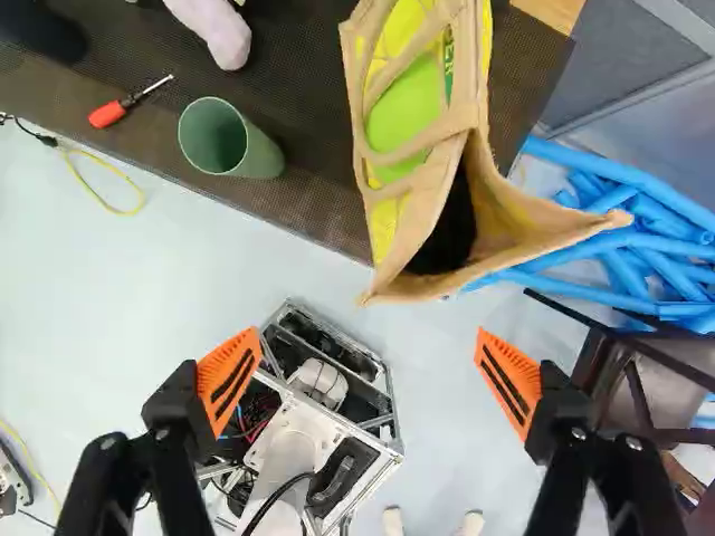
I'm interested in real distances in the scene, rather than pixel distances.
Could you work out the distance between the point at 272,180 and the point at 167,351?
=> 124.2 cm
Is distance camera to the point at 523,476 smaller than 300 cm? Write 1 for yes and 0 for no.
=> 1
How far do you reckon the point at 346,20 is from the point at 523,476?
=> 199.3 cm
Which is closer: the point at 589,21, the point at 167,351?
=> The point at 589,21
